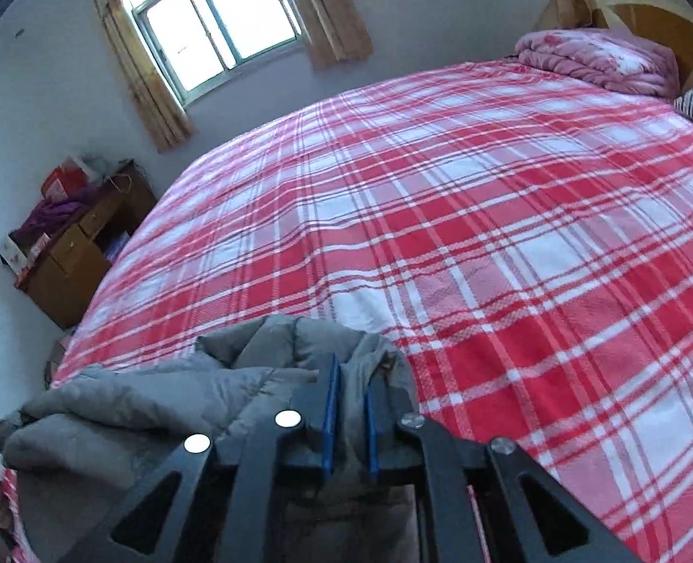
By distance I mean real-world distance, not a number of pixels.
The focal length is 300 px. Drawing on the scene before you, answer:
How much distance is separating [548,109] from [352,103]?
23.24 inches

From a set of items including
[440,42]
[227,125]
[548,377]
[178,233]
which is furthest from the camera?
[227,125]

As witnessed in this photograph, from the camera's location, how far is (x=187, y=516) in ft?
0.131

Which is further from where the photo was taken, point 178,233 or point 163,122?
point 163,122

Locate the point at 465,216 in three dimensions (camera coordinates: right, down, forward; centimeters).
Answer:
(11.2, -6.2, 25.8)

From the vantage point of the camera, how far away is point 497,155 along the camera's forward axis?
31.3 centimetres

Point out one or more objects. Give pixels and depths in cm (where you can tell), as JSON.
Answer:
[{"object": "jacket", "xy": [165, 393], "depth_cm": 13.6}, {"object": "curtained window", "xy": [218, 22]}, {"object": "folded pink quilt", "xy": [604, 60]}]

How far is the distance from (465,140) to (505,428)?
0.380m

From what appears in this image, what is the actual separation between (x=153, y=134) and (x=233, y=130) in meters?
0.605

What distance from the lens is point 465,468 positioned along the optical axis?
0.061m

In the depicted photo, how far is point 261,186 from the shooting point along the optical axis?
1.635ft

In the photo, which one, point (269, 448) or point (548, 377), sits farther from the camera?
point (548, 377)

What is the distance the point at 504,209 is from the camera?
245 mm

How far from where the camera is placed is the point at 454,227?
9.99 inches

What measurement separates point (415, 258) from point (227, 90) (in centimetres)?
199.4

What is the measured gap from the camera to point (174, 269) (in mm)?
405

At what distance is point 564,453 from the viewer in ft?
0.341

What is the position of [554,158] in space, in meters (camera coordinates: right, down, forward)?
(0.254, -0.152, 0.272)
